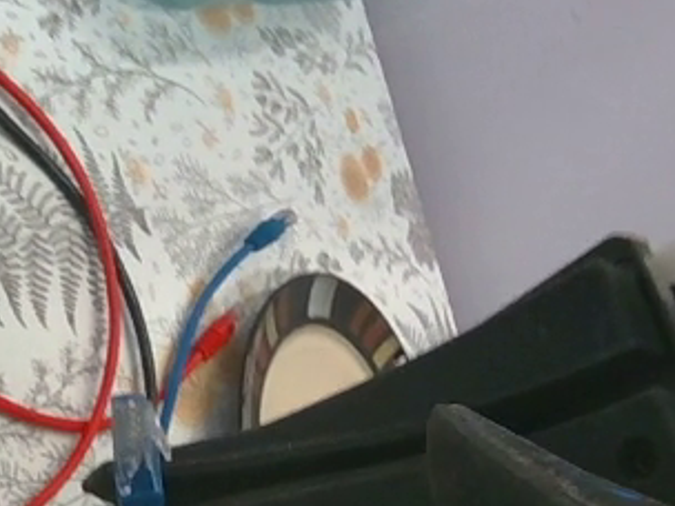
What depth would a depth sensor at the camera report for pixel [489, 262]? [mm] Reply in plain English.
Answer: Pixel [489, 262] is at a depth of 817 millimeters.
Judging from the image, how far is pixel [422, 127] from pixel [489, 262]? [mm] Reply in plain English.
Answer: As the crow flies, pixel [422, 127] to pixel [489, 262] is 138 millimeters.
Looking at this photo, what's the depth of pixel [207, 365]? [mm] Reply in plain English.
Answer: The camera sees pixel [207, 365] at a depth of 483 millimeters.
Could you work out the distance between pixel [389, 220] and pixel [207, 365]? [mm] Reply in plain English.
Answer: Between pixel [389, 220] and pixel [207, 365], the distance is 289 millimeters.
Distance of pixel [454, 81] from the lens? [mm] Reply in plain English.
Answer: Seen from the camera, pixel [454, 81] lies at a depth of 821 millimeters.
